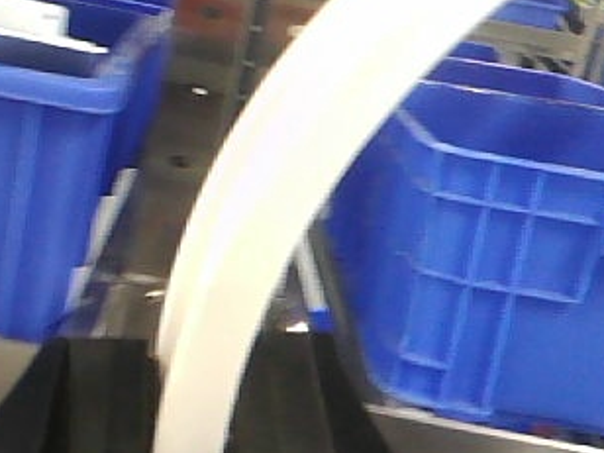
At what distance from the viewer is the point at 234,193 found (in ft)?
0.316

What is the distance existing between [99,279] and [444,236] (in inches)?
8.23

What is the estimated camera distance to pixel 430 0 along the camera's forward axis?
9.0 cm

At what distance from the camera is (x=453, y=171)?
0.578 metres

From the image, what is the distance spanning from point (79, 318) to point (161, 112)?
0.141 meters

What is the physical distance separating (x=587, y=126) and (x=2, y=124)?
66.2cm

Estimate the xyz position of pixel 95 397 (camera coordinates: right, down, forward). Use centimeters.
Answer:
(-2.1, 1.8, 10.1)

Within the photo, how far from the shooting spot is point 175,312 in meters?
0.099

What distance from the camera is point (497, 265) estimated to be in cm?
59.7

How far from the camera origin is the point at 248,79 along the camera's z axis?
612 mm

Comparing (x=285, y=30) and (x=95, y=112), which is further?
(x=285, y=30)

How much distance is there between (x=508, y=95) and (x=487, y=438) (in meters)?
0.496

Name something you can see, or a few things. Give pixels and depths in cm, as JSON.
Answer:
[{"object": "long white curved PVC pipe", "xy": [352, 87], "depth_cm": 9.0}]

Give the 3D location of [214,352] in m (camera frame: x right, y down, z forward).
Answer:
(-0.009, 0.012, 0.096)

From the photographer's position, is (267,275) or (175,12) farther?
(175,12)

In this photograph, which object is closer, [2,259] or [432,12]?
[432,12]

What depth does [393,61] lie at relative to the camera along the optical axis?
0.091 m

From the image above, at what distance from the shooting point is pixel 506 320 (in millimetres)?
607
